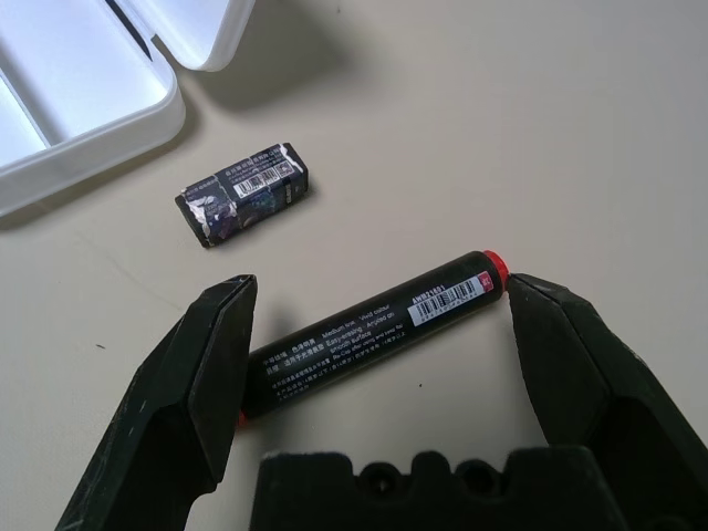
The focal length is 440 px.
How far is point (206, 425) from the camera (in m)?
0.08
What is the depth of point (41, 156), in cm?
13.1
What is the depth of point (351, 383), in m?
0.13
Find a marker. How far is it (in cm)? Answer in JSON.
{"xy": [371, 328], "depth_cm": 13.0}
